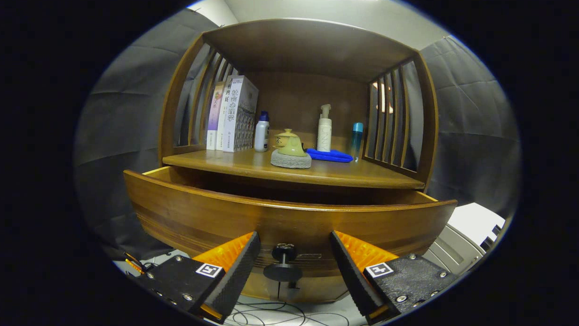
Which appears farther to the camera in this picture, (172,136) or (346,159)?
(346,159)

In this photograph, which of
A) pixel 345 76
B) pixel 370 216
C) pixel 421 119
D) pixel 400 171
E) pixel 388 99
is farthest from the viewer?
pixel 345 76

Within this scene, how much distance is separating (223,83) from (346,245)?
50.5 cm

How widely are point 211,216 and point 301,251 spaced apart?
106 millimetres

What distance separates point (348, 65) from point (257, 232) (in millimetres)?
558

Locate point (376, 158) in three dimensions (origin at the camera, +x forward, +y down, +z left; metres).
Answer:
(0.444, -0.018, -0.283)

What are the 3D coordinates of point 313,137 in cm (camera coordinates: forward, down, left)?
(54.9, -10.6, -8.7)

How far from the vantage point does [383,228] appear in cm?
13.4

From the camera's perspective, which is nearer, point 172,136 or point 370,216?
point 370,216

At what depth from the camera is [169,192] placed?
139 millimetres

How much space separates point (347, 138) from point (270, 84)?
0.38 m

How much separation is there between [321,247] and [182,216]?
167 mm

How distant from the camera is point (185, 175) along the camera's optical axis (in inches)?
11.19

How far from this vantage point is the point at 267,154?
40.8cm

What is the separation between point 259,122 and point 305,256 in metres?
0.40

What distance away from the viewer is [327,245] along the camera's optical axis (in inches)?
5.46

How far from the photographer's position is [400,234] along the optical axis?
135 mm

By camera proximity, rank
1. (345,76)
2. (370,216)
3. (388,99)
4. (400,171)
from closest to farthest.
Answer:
(370,216) → (400,171) → (388,99) → (345,76)

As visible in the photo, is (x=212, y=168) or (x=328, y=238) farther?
(x=212, y=168)

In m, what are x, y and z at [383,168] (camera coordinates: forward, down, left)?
(0.370, 0.014, -0.259)

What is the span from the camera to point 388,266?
0.06 meters

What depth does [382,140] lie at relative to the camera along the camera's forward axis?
40.8cm

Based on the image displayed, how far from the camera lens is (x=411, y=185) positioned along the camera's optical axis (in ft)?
0.73
